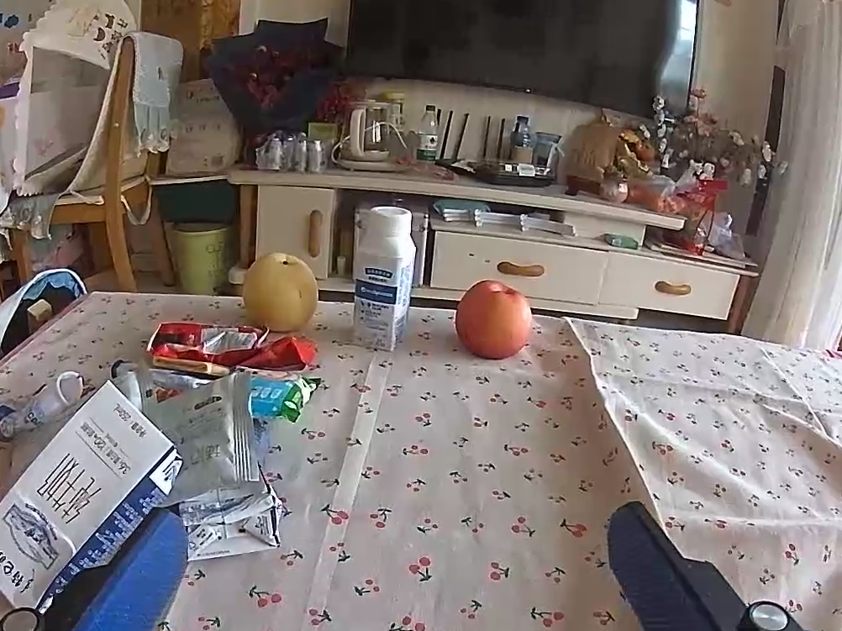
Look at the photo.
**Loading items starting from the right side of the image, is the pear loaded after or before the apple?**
After

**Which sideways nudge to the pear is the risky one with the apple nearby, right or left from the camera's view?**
Right

